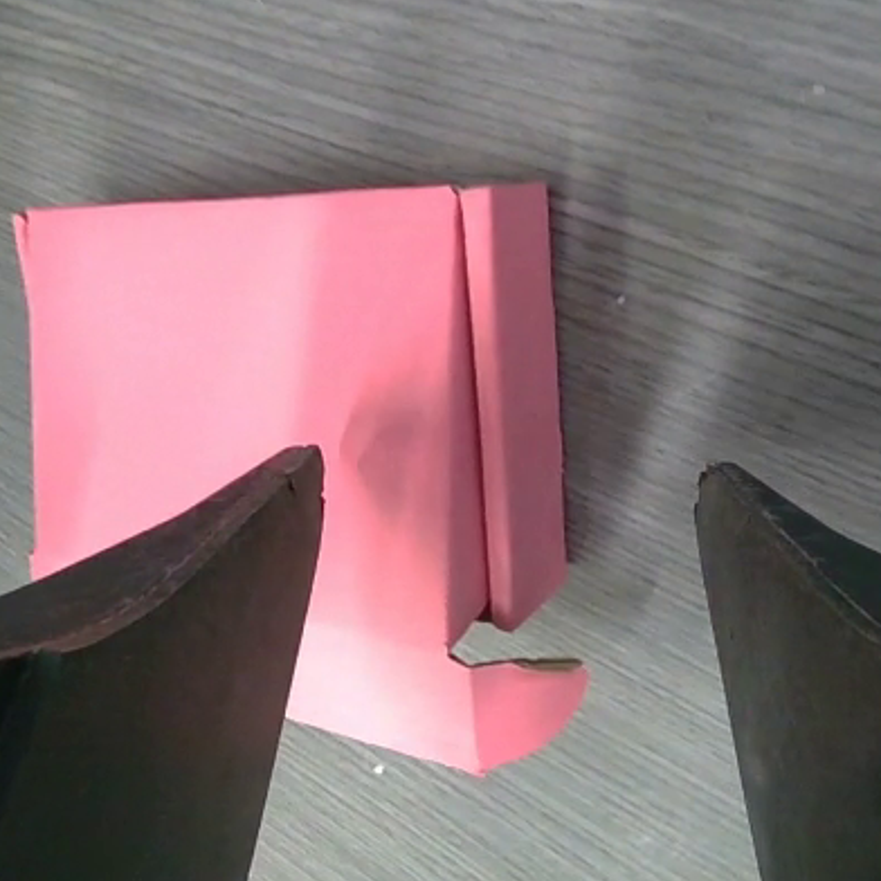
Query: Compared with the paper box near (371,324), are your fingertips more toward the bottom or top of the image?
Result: The fingertips are closer to the bottom edge than the paper box near (371,324).
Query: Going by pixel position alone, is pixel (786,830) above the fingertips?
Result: No.
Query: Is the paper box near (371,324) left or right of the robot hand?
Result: For the paper box near (371,324), it's left.
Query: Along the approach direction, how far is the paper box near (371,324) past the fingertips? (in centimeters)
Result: 2.2 cm ahead.
